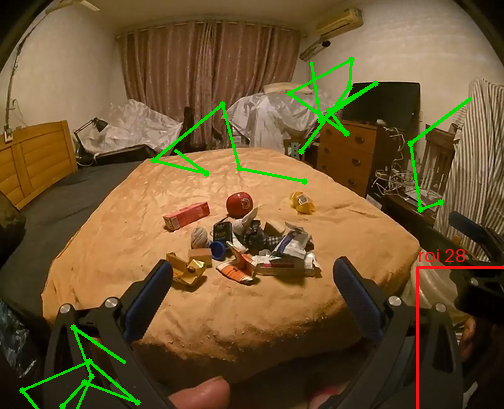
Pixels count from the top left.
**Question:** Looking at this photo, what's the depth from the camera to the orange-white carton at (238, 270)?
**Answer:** Around 30.9 cm.

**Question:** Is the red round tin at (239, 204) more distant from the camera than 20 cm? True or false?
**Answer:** True.

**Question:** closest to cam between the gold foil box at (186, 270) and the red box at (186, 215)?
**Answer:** That would be the gold foil box.

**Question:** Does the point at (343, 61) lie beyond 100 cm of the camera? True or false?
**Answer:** True.

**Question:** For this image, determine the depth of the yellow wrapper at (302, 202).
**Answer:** 53.3 cm or so.

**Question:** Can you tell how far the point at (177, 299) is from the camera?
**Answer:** Maybe 24.7 cm.

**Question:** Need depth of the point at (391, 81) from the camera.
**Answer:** About 114.1 cm from the camera.

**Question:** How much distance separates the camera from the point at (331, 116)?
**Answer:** I'd say 179.4 cm.

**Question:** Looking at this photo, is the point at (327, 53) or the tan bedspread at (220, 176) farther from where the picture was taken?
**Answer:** The point at (327, 53) is further away.

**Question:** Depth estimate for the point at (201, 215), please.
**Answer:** I'd estimate 51.7 cm.

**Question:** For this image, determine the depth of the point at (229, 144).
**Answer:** Approximately 233.5 cm.

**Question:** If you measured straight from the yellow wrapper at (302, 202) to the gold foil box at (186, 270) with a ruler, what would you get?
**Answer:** roughly 36.7 cm

